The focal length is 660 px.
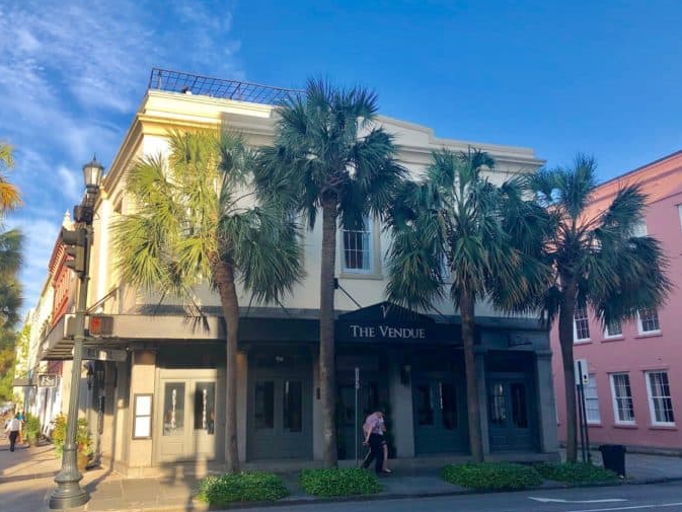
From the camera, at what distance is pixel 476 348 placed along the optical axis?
19271 millimetres

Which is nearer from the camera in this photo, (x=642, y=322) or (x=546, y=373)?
(x=546, y=373)

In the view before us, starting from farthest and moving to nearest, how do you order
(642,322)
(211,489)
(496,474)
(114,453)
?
(642,322) → (114,453) → (496,474) → (211,489)

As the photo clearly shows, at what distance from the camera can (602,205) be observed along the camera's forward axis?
93.9 ft

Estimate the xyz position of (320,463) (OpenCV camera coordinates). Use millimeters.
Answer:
(-540, 5501, 17464)

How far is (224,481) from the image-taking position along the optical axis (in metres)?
12.7

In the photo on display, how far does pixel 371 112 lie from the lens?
1509 centimetres

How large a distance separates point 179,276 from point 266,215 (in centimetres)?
229

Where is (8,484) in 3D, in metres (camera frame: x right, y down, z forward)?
(-8.21, 5.63, 16.07)

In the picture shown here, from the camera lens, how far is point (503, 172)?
21.5 m

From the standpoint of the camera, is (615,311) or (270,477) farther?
(615,311)

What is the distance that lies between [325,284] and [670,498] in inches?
317

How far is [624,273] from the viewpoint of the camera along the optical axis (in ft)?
54.0

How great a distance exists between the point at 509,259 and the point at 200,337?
7509 millimetres

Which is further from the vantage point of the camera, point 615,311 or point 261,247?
point 615,311

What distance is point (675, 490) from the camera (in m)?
14.7

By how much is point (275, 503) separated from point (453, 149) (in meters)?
13.0

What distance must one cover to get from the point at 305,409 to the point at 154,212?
7154mm

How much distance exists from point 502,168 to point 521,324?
5.10 meters

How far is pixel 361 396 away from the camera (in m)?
18.8

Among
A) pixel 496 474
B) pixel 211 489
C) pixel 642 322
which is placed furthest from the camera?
pixel 642 322

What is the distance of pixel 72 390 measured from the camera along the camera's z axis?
12702 mm

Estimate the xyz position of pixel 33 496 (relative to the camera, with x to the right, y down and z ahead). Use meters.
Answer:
(-6.58, 5.15, 13.95)
